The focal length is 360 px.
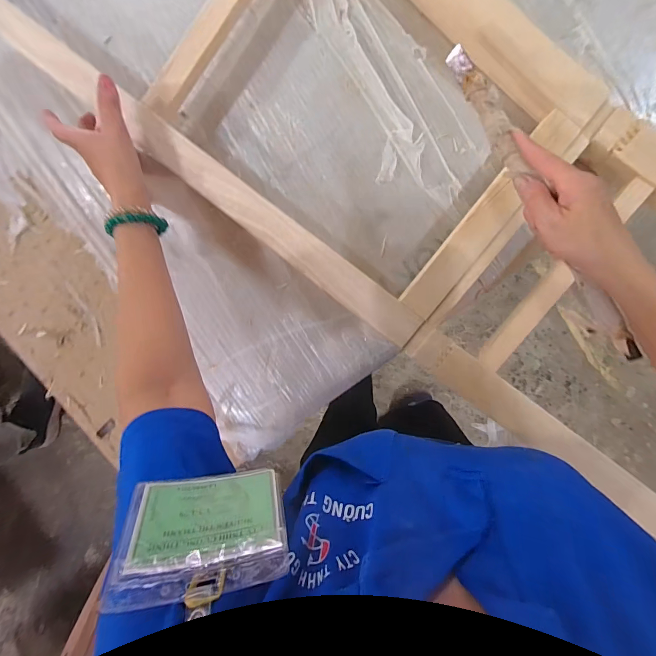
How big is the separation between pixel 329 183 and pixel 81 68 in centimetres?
30.4

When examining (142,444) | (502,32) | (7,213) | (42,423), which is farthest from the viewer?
(42,423)

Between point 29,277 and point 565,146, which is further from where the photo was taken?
point 29,277

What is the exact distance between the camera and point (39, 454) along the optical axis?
123.2 centimetres

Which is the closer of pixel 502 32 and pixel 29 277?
pixel 502 32

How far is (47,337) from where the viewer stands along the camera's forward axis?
503mm

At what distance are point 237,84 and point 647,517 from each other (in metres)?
0.72

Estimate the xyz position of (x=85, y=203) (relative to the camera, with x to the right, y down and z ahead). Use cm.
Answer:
(-31.7, -16.2, 47.6)

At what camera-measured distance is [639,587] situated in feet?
0.68

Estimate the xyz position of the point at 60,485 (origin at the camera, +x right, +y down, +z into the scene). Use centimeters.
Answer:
(-97.6, 57.4, 133.1)

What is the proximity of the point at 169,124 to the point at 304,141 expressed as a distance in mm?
161

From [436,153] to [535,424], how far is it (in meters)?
0.36

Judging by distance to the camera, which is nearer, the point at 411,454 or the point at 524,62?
the point at 411,454

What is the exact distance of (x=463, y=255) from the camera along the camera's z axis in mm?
450

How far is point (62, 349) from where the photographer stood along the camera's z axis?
50.4 cm

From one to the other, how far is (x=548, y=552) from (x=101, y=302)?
0.55m

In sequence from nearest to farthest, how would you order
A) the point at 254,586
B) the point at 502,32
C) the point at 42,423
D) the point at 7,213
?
1. the point at 254,586
2. the point at 502,32
3. the point at 7,213
4. the point at 42,423

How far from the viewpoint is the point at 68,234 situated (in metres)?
0.48

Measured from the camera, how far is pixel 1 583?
4.272ft

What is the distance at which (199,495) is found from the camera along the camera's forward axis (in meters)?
0.26

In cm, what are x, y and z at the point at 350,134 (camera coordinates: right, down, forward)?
(2.9, -24.8, 46.7)

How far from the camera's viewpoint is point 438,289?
1.495ft

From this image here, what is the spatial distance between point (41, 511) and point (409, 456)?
1607mm
